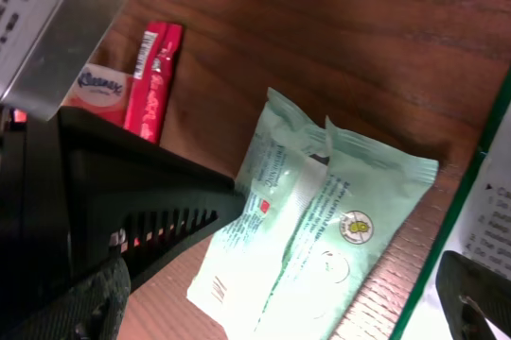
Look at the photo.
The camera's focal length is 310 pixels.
- Suppose you drive the end effector forward by 2 in. Would you still come up short of the pale green packet @ (379, 178)? True or false?
- false
- What left-right shift would put the TCP in line with the pale green packet @ (379, 178) (inches)? Reply in plain English.
- Probably 1.6 in right.
- tool tip to the barcode @ (150, 36), distance please
Measure in inches. Reply in plain English.
- 7.2 in, roughly.
